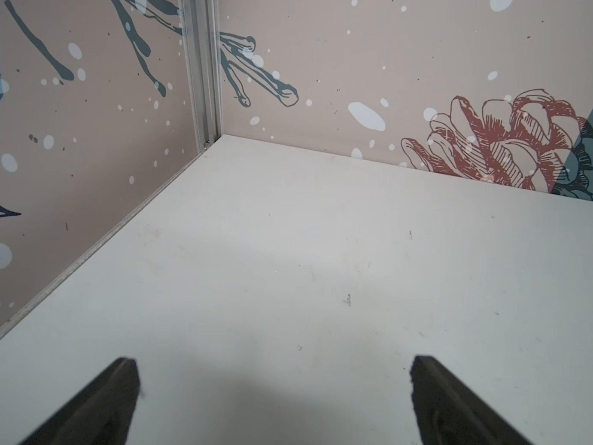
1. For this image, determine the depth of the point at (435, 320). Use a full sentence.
The image puts the point at (435, 320) at a depth of 246 mm.
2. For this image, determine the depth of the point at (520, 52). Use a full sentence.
The image puts the point at (520, 52) at a depth of 381 mm.
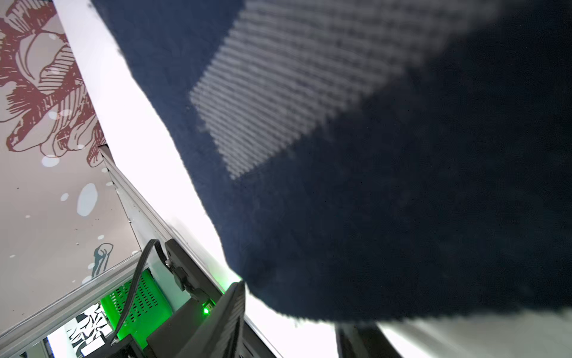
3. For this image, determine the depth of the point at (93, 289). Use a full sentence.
The image puts the point at (93, 289) at a depth of 456 mm.
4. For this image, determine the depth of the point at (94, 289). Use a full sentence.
The image puts the point at (94, 289) at a depth of 457 mm.
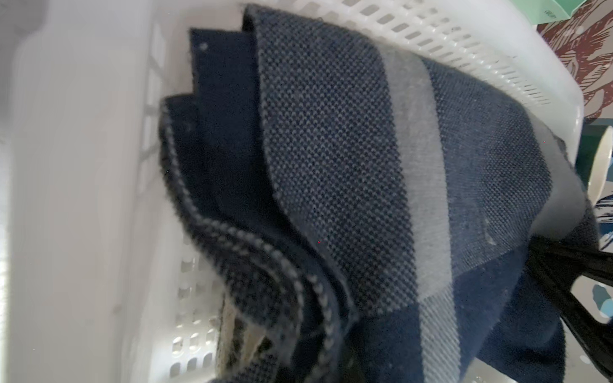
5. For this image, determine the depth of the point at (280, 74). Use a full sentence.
The image puts the point at (280, 74) at a depth of 82 mm.
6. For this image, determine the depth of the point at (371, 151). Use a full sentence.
The image puts the point at (371, 151) at a depth of 89 mm.
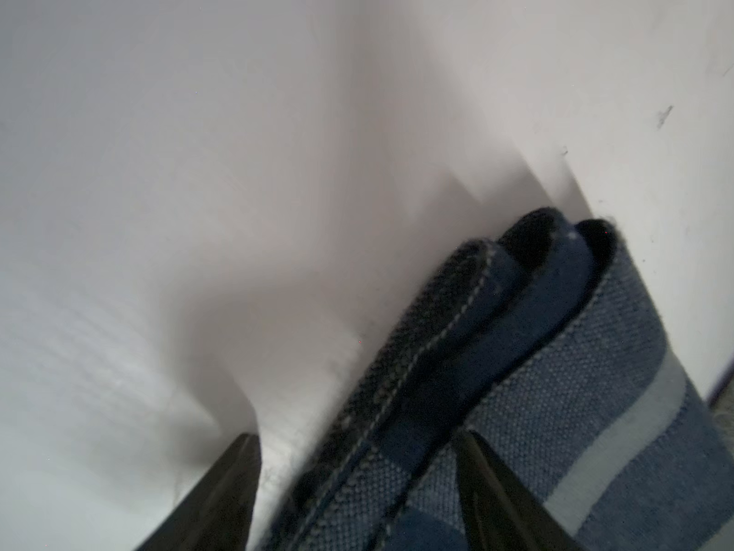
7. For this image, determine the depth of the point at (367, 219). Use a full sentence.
The image puts the point at (367, 219) at a depth of 94 mm.
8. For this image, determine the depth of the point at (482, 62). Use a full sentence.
The image puts the point at (482, 62) at a depth of 97 mm.
